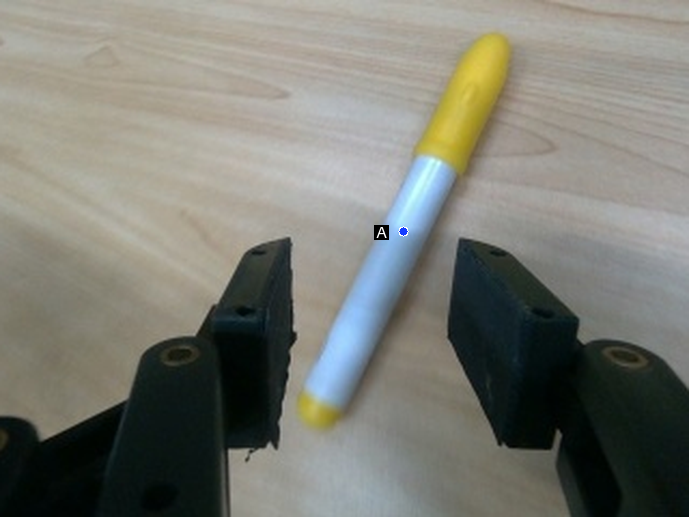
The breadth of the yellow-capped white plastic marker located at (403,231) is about 1.3 cm.
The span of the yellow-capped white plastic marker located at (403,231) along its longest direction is 13.2 cm.
